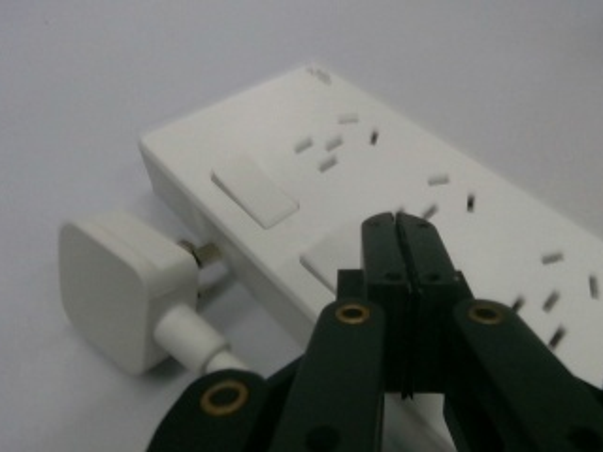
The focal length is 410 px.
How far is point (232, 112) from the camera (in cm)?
15.3
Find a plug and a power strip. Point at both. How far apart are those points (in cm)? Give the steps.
Plug: pixel (129, 275), depth ≈ 9.5 cm
Power strip: pixel (294, 159), depth ≈ 14.0 cm
Offset across the image ≈ 4.8 cm
Depth offset = 14.0 - 9.5 = 4.5 cm
Distance = sqrt(offset across the image^2 + depth offset^2) = sqrt(4.8^2 + 4.5^2) = 6.6 cm
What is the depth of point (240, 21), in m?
0.247
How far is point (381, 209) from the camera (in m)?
0.129
